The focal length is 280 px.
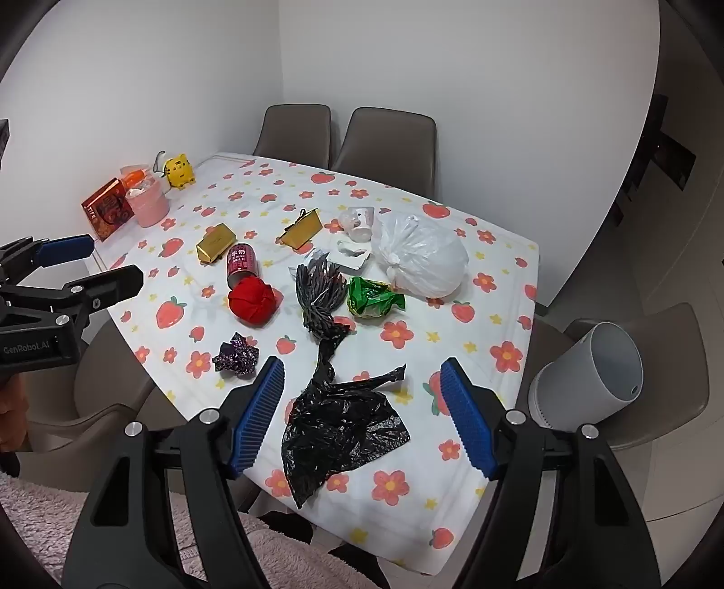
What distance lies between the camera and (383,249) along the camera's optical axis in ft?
1.638

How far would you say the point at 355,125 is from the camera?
42.79 inches

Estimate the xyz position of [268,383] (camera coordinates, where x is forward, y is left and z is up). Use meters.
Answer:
(0.104, 0.037, -0.037)

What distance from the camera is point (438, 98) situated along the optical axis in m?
0.926

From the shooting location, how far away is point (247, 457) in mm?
74

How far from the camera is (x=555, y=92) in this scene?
64.4 centimetres

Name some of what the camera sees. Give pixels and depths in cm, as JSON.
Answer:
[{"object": "crumpled black plastic bag", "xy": [340, 431], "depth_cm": 34.5}, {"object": "grey bin", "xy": [588, 376], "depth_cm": 42.7}]

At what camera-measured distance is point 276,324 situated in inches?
19.10

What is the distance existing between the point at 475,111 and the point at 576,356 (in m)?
0.968

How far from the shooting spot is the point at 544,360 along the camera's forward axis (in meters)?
0.726

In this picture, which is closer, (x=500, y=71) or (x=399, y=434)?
(x=399, y=434)

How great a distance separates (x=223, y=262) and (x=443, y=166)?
40.45 inches

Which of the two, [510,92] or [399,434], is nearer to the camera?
[399,434]

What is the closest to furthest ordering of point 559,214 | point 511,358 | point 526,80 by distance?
point 511,358 < point 526,80 < point 559,214

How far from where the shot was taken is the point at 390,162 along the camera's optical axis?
1123 mm

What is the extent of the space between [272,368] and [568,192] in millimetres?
1291

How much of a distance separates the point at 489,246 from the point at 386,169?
0.686 metres

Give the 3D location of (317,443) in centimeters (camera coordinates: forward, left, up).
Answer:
(33.0, 5.9, -20.4)
